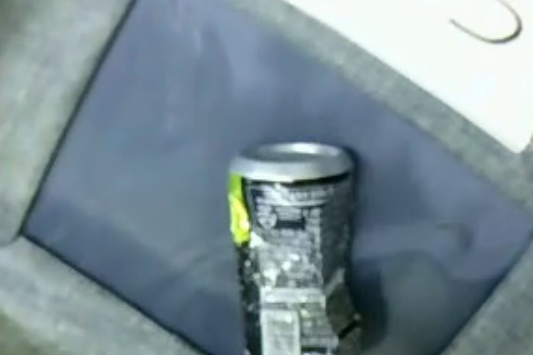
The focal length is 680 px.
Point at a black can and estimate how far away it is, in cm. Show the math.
Location: (290, 187)
Opposite edges: (240, 281), (347, 276)
Apparent size = √((347 - 240)² + (281 - 276)²) = 107 px
Real size ≈ 4.6 cm
Depth = focal length · real size / apparent size = 680 · 4.6 / 107 = 29.2 cm
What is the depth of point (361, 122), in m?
0.29
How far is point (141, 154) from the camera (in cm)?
32.1
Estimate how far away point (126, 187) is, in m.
0.33
